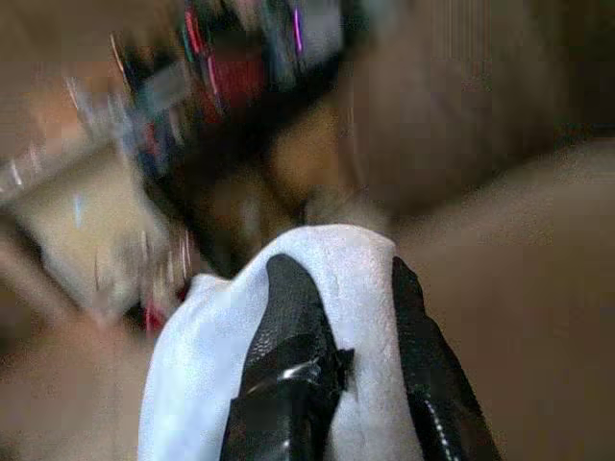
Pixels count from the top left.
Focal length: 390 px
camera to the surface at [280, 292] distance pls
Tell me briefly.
About 0.076m from the camera.
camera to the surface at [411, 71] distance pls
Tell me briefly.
About 0.552m from the camera.
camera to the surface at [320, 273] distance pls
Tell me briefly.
About 0.073m from the camera.
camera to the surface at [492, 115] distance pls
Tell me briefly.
About 0.528m from the camera.
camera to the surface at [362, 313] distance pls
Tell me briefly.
About 0.065m from the camera.
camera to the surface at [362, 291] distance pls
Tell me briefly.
About 0.068m from the camera.
